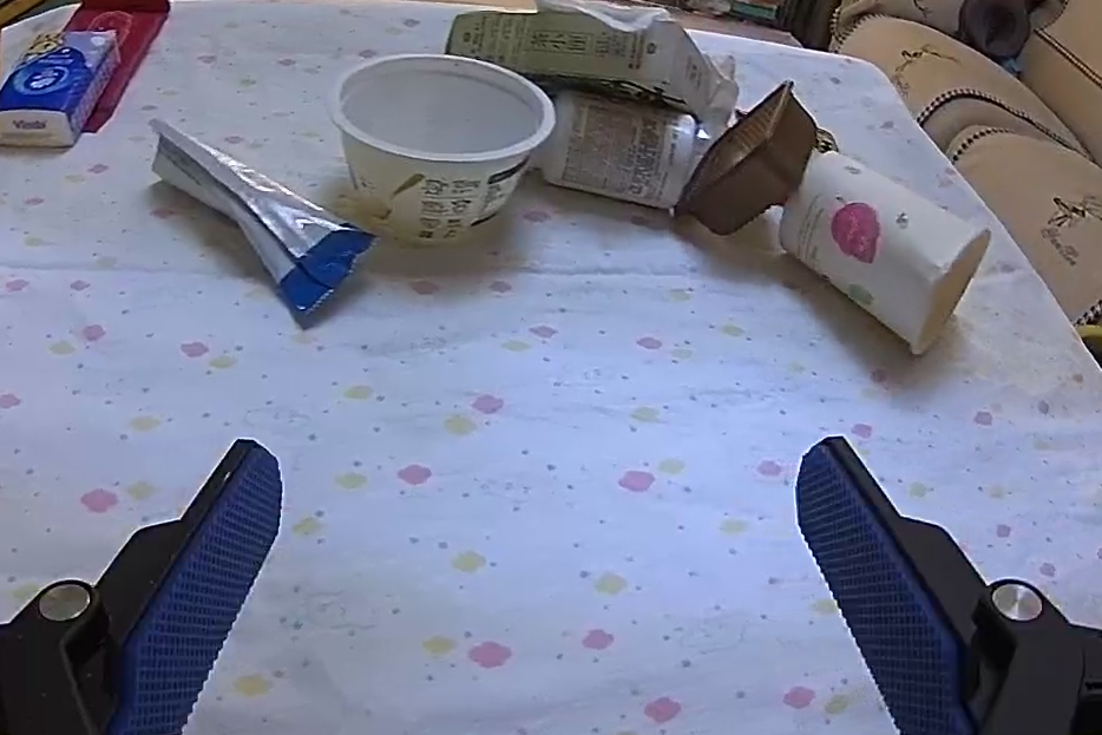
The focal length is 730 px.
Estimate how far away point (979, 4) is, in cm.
183.0
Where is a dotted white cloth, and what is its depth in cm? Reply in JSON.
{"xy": [539, 728], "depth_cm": 15.5}
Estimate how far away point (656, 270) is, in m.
0.307
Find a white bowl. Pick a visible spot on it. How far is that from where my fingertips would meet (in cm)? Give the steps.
Where the fingertips would meet: pixel (529, 453), depth ≈ 13.1 cm
White bowl: pixel (415, 122), depth ≈ 31.6 cm
Ahead = object depth − fingertip depth = 31.6 − 13.1 = 18.5 cm
Right of the fingertips ≈ -5.1 cm
Down from the fingertips ≈ -9.7 cm
Distance = √(ahead² + right² + down²) = √(18.5² + (-5.1)² + (-9.7)²) = 21.5 cm
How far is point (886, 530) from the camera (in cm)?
8.3
